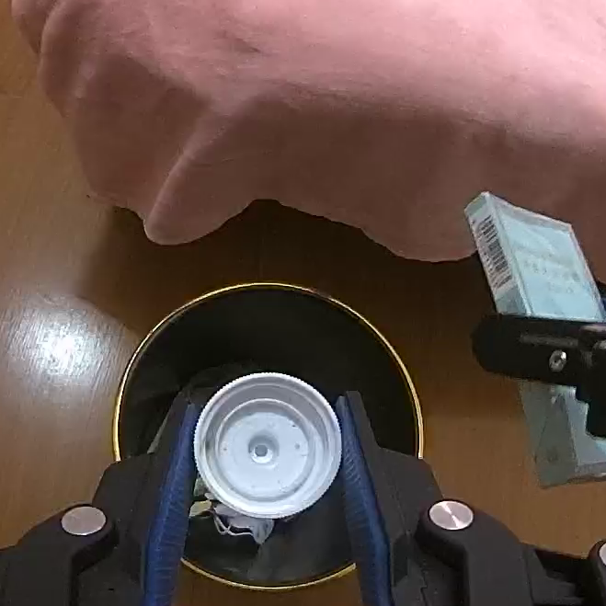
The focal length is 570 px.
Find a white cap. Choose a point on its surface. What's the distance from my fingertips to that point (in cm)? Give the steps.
Where the fingertips would meet: at (258, 423), depth ≈ 13.1 cm
White cap: at (265, 433), depth ≈ 11.4 cm
Forward = object depth − fingertip depth = 11.4 − 13.1 = -1.7 cm
Right of the fingertips ≈ 0.1 cm
Down from the fingertips ≈ -0.2 cm
Straight-line distance = √(forward² + right² + down²) = √((-1.7)² + 0.1² + (-0.2)²) = 1.7 cm
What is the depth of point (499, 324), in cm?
15.4
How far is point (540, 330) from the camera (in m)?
0.139
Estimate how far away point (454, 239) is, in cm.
47.3
